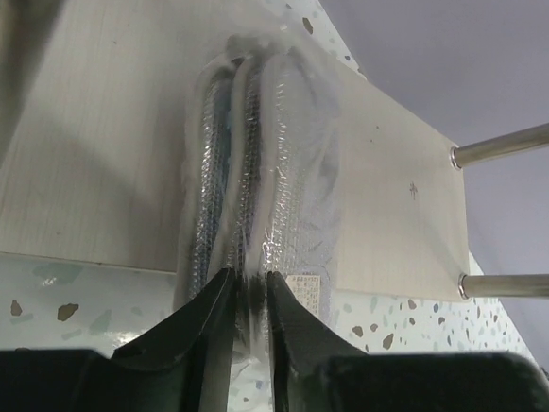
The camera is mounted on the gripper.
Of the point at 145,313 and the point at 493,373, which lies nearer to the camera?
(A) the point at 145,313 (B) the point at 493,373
(B) the point at 493,373
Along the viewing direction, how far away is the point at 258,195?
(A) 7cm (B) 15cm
(B) 15cm
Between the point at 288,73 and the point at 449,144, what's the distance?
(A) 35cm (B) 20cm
(A) 35cm
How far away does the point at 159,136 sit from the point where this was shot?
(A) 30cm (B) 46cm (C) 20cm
(C) 20cm
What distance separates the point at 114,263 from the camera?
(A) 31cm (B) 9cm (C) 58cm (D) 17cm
(D) 17cm
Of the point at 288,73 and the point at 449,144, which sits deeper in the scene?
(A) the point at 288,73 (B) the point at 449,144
(B) the point at 449,144
